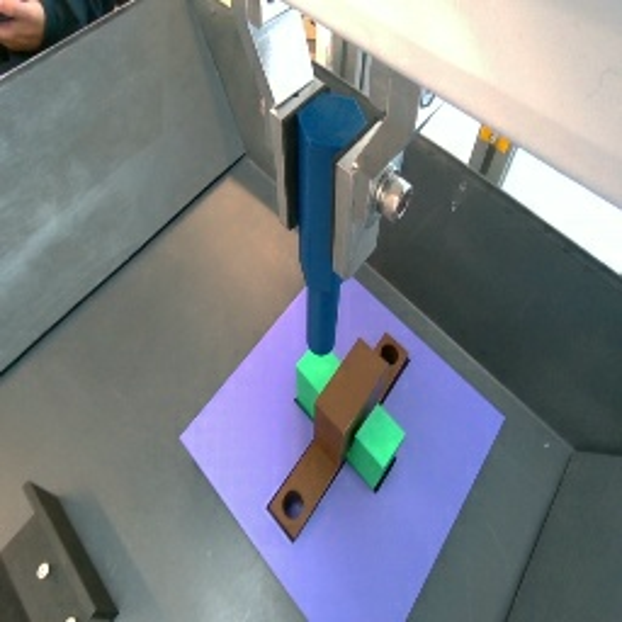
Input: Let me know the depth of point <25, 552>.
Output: 369 millimeters
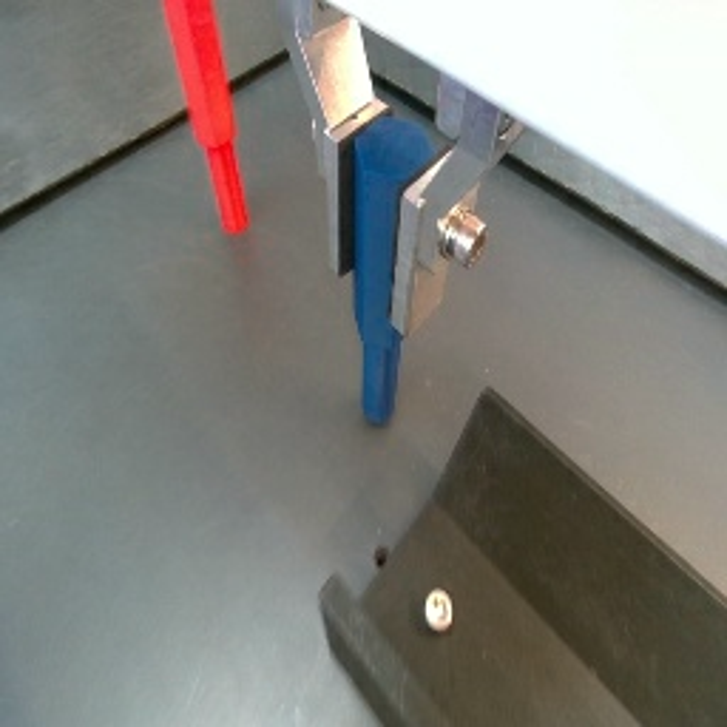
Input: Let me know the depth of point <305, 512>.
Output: 183 millimeters
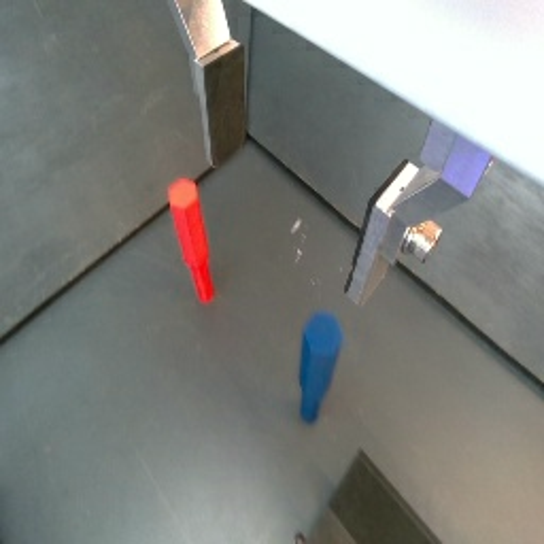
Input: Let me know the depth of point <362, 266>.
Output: 124 millimeters
